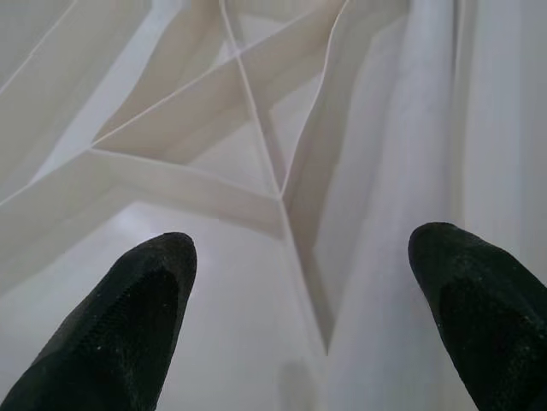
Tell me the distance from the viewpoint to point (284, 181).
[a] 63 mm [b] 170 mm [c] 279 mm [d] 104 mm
b
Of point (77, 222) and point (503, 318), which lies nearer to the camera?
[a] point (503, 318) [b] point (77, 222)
a
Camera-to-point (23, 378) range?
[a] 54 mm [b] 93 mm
a
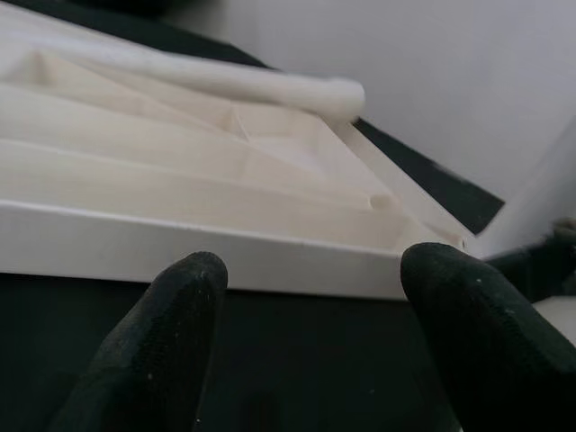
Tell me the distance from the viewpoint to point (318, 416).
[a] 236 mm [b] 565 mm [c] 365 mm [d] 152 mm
d
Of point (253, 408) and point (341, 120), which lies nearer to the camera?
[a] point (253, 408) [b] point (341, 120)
a
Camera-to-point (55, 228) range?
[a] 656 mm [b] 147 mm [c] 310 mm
b
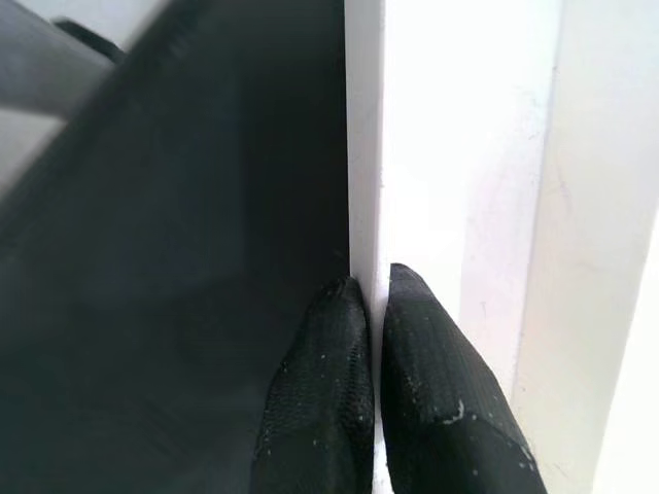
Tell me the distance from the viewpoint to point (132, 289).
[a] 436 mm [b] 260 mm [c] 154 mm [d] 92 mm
c
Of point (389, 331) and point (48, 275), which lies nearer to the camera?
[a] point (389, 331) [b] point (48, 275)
a
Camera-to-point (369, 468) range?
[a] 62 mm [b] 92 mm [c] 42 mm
a
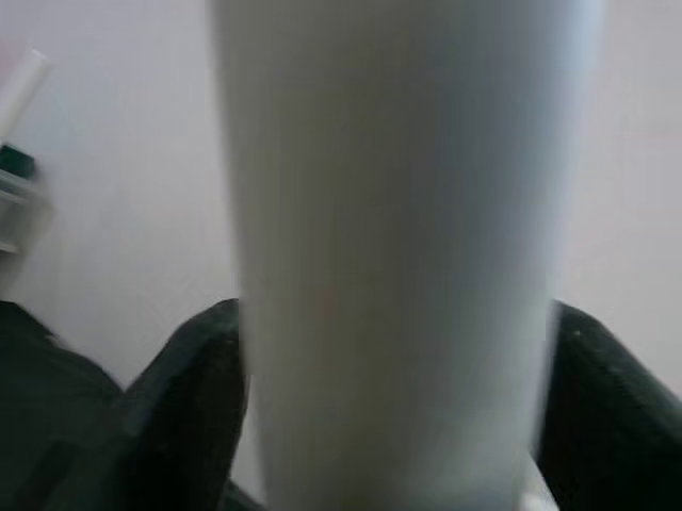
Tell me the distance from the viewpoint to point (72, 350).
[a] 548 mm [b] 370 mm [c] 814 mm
c
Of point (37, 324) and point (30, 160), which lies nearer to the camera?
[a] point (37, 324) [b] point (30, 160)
a
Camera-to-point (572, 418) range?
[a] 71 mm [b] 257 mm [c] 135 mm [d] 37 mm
a
